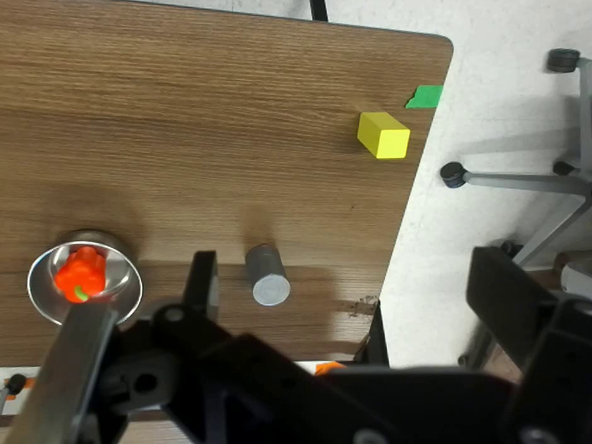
(1) If a card slides sideways across the lens and the yellow block seen at (384, 133) is still visible after the pepper seen at (80, 275) is hidden, which side did the card come from, right or left?
Solution: left
(2) With the camera turned upside down around its lens axis, which side of the pepper seen at (80, 275) would the yellow block seen at (384, 133) be on, left or right?
Solution: left
